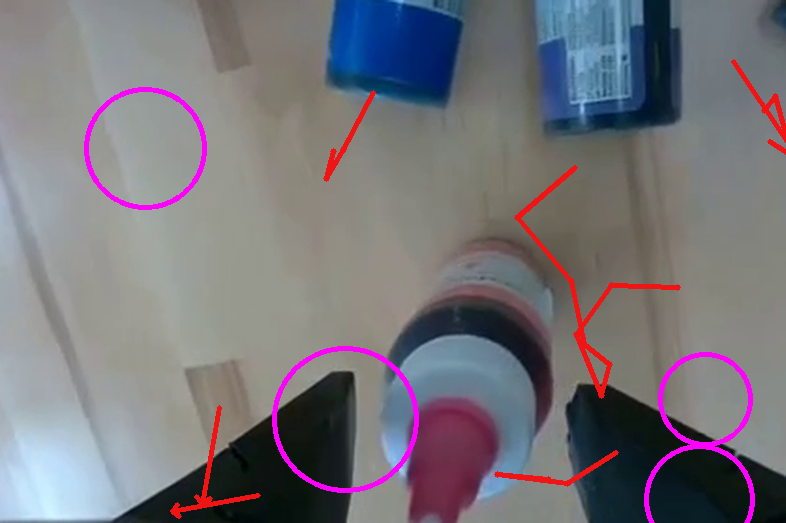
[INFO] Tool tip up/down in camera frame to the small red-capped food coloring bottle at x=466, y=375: up
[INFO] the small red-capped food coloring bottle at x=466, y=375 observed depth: 9.5 cm
